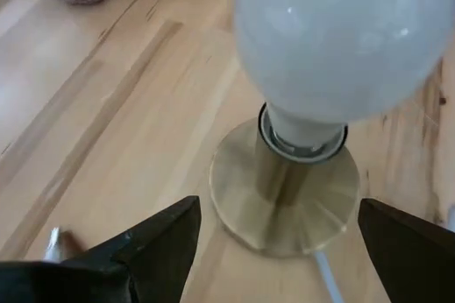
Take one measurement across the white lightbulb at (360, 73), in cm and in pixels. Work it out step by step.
Actual size ~ 4.7 cm
Edge pixels: (249, 73), (428, 73)
Size in the image = 428 - 249 = 179 px
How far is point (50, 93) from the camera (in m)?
0.23
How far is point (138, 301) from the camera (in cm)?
6.2
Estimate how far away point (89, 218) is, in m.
0.18
